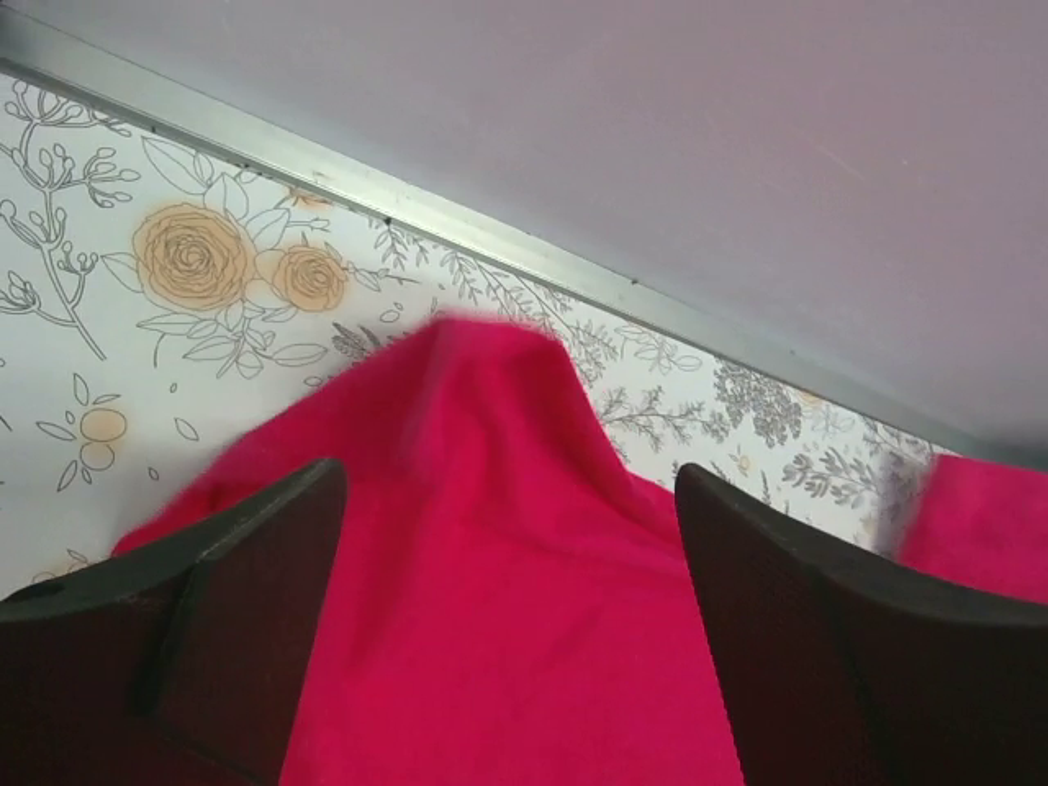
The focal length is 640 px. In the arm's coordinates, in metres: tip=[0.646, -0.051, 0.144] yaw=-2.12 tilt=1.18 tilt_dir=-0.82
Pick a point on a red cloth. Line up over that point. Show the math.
Red cloth: pixel (511, 637)
Where the gripper would land: (341, 501)
Gap right in the image ≈ 0.078 m
Gap up in the image ≈ -0.054 m
Image right, in the arm's axes = (cos(yaw), sin(yaw)) = (cos(-2.12), sin(-2.12)) = (-0.522, -0.853)
Image up, in the arm's axes = (-sin(yaw), cos(yaw)) = (0.853, -0.522)
Move = gap right × image right + gap up × image up = 0.078 × (-0.522, -0.853) + (-0.054) × (0.853, -0.522) = (-0.087, -0.038) m
New position = tip + move = (0.646, -0.051) + (-0.087, -0.038) = (0.559, -0.089) m
Length of the move = √((-0.087)² + (-0.038)²) = 0.095 m
Lined up to begin with (within 0.02 m)? 0.095 ≥ 0.02, so no
